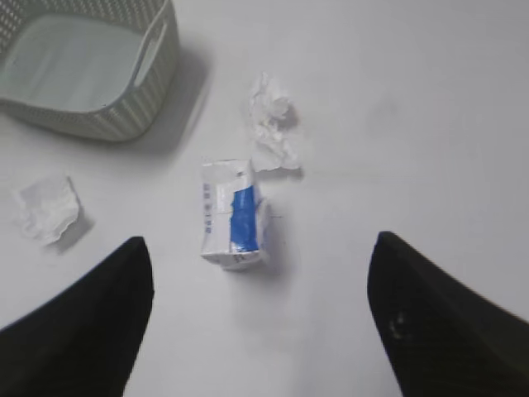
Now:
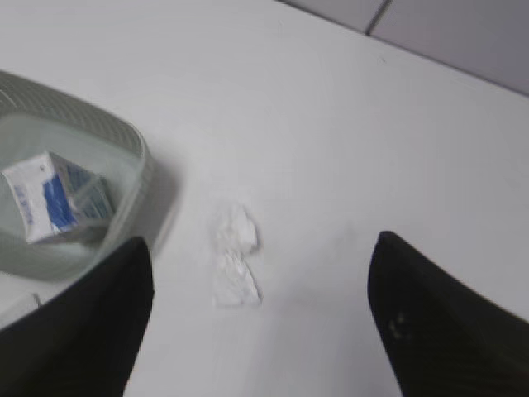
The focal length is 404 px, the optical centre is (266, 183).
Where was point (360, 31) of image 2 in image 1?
out of view
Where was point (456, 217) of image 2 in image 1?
[488, 44]
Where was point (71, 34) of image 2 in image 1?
out of view
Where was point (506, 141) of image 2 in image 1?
out of view
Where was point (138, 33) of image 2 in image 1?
out of view
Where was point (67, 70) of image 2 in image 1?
out of view
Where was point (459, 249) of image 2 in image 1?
[497, 74]
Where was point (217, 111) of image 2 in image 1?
out of view
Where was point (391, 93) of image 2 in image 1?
out of view
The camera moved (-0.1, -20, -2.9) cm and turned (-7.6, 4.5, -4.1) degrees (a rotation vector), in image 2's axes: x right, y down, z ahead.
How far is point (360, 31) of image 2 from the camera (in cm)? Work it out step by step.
In image 1: out of view, so can't triangulate
Depth ≈ 43.1 cm
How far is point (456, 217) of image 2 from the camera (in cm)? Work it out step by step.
In image 1: (488, 44)
Lens distortion: small
Without the rotation = (488, 44) rotated by (7.6, -4.5, 4.1) degrees = (470, 4)
Disparity in y = 4 − 217 = -213 px
Pixels from centre = 4 − 183 = -179 px
Depth = (focal length × move down − pixels from centre × move ahead) ÷ disparity = (404 × (-20) − (-179) × (-2.9)) ÷ (-213) = (-8080 − 519.1) ÷ (-213) = -8599.1 ÷ (-213) = 40.4 cm
